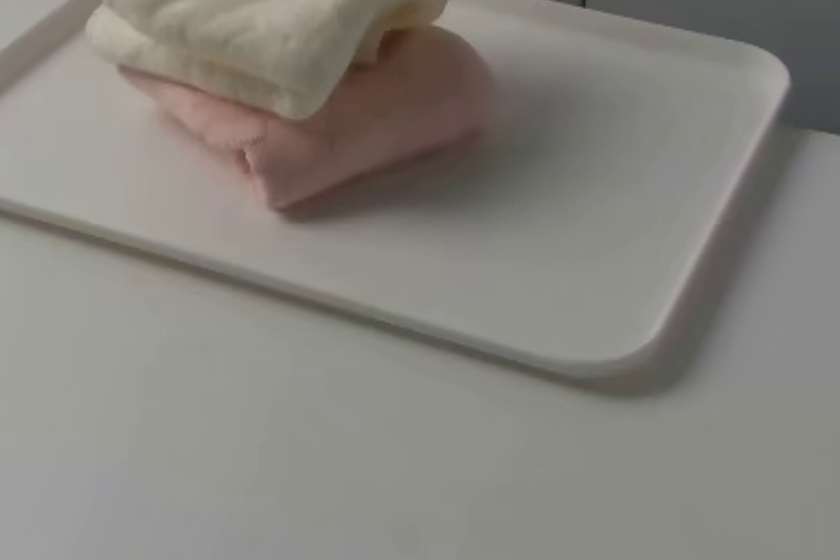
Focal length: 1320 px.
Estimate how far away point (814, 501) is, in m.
0.485
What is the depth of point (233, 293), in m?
0.560
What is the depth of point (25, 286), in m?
0.561
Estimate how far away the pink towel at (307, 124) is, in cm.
61.3
